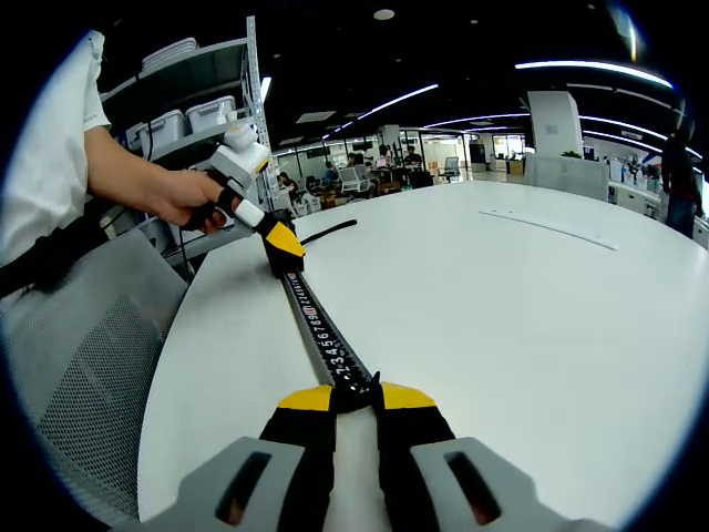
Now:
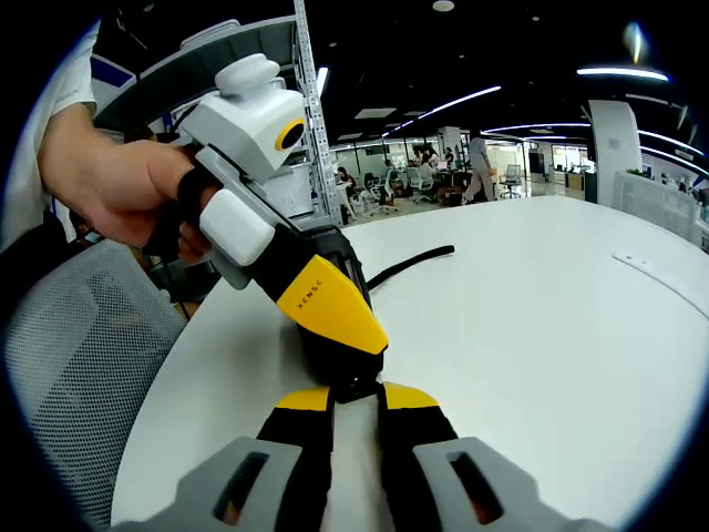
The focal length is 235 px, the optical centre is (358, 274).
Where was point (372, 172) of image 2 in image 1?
[313, 174]
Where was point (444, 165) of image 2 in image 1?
[383, 163]
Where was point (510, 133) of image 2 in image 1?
[449, 127]
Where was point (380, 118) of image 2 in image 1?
[321, 121]
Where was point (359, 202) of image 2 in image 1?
[302, 205]
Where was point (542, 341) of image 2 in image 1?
[389, 250]
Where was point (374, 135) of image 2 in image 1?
[315, 138]
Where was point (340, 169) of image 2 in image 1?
[282, 173]
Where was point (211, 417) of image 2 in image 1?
[225, 303]
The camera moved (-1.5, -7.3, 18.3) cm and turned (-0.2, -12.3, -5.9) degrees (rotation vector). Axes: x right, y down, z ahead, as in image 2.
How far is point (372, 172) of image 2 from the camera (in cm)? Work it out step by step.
Match in image 1: (313, 174)
Lens distortion: too large to triangulate
Estimated depth ≈ 539.6 cm
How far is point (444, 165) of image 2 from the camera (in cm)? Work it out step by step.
Match in image 1: (383, 163)
Lens distortion: too large to triangulate
Estimated depth ≈ 459.4 cm
